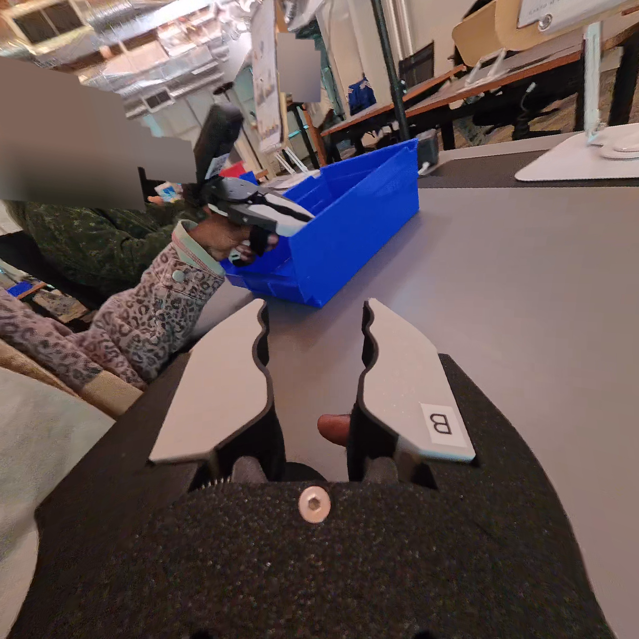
Operator: What's nearer the camera in this picture, the grey table near (501,276) or the blue bin near (345,235)?
Robot: grey table
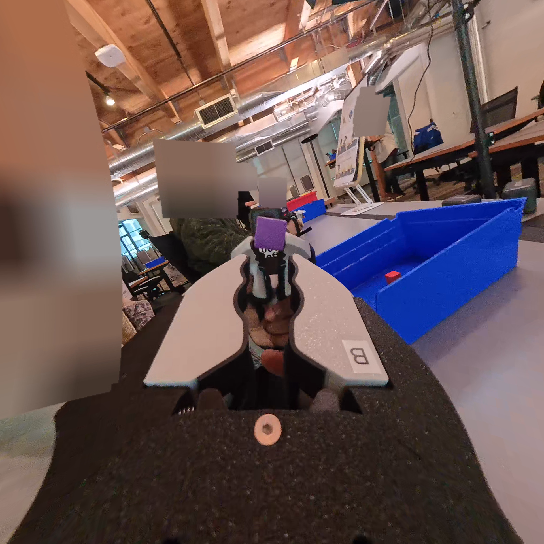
Operator: What's nearer the camera in this picture, the purple cube near (270,234) or the spot at pixel (364,45)?
Robot: purple cube near (270,234)
